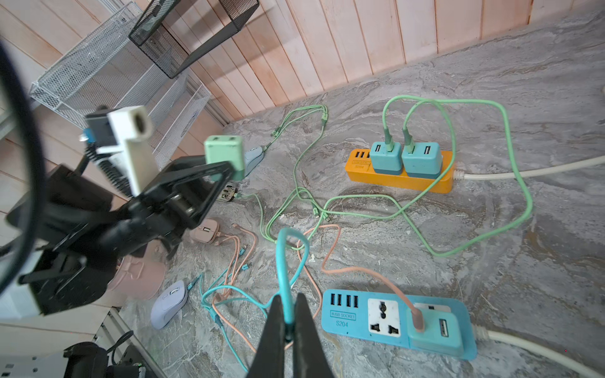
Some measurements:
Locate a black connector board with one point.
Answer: No black connector board in this image.
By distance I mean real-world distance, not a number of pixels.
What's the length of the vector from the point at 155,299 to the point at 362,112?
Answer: Approximately 26.9 inches.
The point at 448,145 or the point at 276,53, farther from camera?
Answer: The point at 276,53.
